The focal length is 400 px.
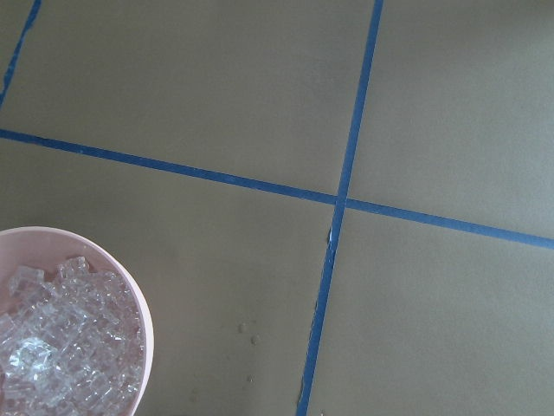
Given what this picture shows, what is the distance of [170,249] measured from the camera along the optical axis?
0.42 metres

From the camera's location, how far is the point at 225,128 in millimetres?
446

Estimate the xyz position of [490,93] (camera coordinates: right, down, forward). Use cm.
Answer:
(23.9, -12.8, 45.0)

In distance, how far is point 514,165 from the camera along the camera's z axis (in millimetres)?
432

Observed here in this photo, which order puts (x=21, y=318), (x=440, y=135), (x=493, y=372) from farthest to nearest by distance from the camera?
(x=440, y=135)
(x=493, y=372)
(x=21, y=318)

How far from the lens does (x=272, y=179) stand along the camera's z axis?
433 millimetres

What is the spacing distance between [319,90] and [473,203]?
0.21 m

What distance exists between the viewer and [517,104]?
447mm

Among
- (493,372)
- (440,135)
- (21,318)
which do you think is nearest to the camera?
(21,318)

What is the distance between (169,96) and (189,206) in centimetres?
13.1

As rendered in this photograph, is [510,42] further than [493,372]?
Yes

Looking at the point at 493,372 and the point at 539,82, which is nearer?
the point at 493,372

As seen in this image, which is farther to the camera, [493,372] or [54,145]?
[54,145]

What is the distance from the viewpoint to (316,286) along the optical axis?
40.9 cm

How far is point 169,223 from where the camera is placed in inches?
16.71

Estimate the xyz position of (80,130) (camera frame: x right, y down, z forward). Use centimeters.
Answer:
(-22.1, -8.5, 44.8)

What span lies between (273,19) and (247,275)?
299 millimetres

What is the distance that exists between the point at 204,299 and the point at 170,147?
16.9cm

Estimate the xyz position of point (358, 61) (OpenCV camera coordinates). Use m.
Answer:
(0.093, -0.167, 0.460)

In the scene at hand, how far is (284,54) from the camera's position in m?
0.46

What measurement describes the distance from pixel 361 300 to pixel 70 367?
0.28m

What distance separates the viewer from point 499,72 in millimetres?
455

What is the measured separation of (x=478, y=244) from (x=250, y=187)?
24.6 cm
